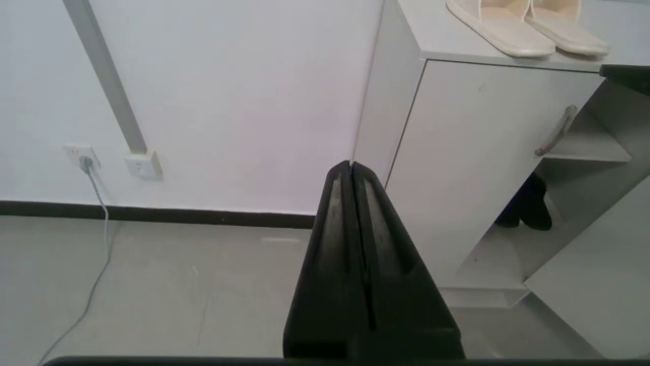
[request] What depth does the camera see the shelf at pixel (583, 153) at? Round it.
[reply] 27 inches
